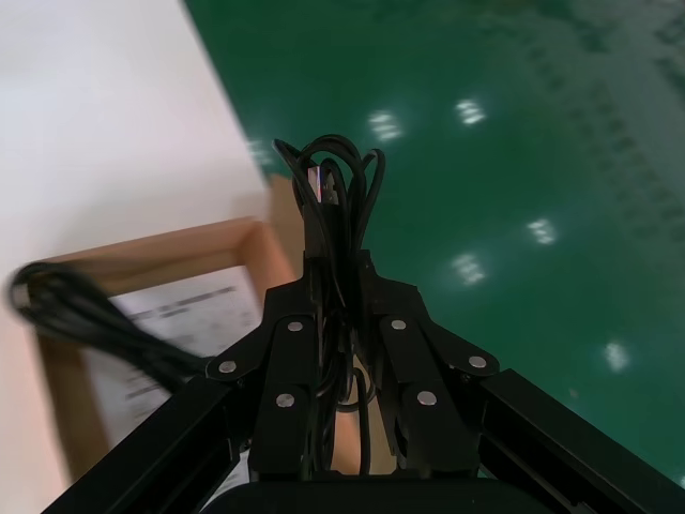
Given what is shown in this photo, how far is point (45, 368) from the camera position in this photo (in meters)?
0.28

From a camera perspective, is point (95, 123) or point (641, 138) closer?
point (95, 123)

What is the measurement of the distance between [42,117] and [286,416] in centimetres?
40.2

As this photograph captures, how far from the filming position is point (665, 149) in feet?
4.63

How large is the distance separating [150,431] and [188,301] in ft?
1.05

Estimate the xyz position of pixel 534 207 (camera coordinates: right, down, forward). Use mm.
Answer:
(350, -91, 883)

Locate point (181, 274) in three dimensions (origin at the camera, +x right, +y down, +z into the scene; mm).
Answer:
(-138, 15, 389)

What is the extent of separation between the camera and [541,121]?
1050 millimetres

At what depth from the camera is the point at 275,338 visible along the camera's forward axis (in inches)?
4.27

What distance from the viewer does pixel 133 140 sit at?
0.42m

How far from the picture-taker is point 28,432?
0.951 ft

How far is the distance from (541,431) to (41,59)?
1.554 feet

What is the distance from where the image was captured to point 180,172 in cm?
43.3

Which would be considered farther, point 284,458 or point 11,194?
point 11,194

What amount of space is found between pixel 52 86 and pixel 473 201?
0.60 m

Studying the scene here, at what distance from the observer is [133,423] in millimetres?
327

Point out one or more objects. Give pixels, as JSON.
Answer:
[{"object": "black cable", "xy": [338, 192]}]

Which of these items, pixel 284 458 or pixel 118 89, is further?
pixel 118 89
